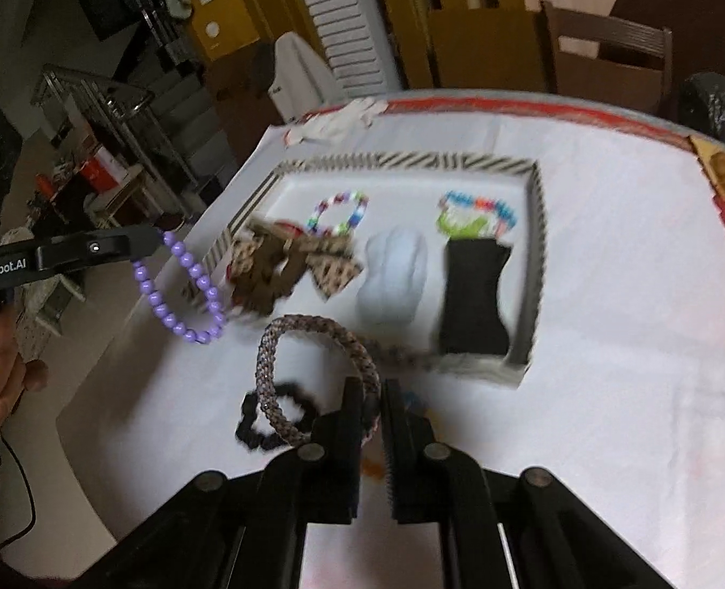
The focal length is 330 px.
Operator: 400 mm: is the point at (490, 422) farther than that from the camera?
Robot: Nope
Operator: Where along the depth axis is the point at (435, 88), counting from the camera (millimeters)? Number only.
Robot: 940
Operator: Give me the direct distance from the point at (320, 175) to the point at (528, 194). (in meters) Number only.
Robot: 0.259
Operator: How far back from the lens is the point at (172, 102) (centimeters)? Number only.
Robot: 232.8
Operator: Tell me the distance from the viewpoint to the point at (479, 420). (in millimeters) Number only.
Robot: 199
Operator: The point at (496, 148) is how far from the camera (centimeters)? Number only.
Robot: 37.3
